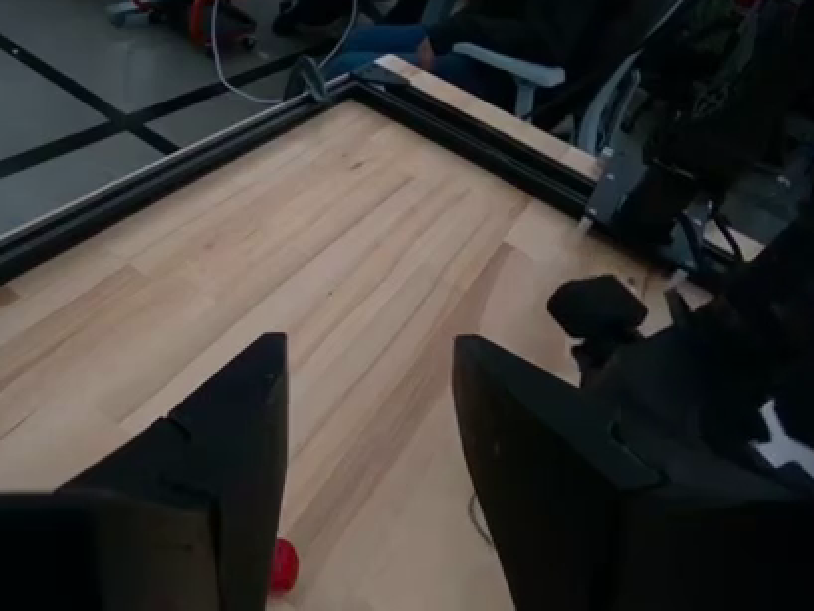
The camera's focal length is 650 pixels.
the small red bumpy berry seen at (291, 572) alignment move from the tool axis	2 centimeters to the left / 21 centimeters down
TCP approach distance the small red bumpy berry seen at (291, 572)	16 centimeters
